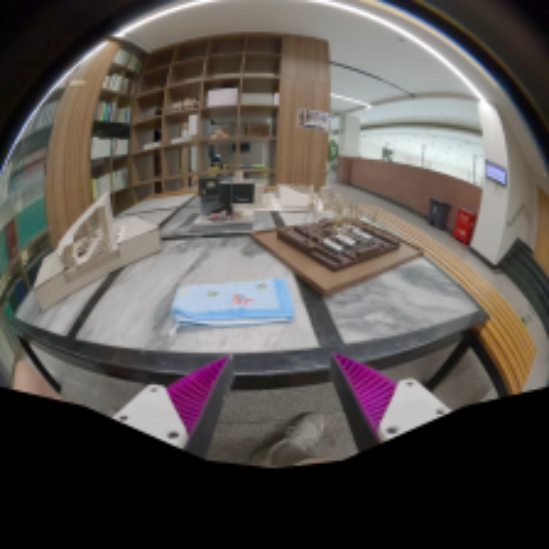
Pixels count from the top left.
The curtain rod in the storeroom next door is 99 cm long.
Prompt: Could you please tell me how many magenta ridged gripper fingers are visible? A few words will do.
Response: Two gripper fingers

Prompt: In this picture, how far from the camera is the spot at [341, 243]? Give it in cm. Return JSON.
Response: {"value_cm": 67.4}

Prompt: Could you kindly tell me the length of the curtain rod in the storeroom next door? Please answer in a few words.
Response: 99 cm

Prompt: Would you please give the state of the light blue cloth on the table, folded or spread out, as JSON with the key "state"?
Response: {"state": "folded"}

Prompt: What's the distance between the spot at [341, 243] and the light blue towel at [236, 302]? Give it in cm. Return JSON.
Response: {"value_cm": 41.0}

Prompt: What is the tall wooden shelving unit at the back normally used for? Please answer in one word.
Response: Storage

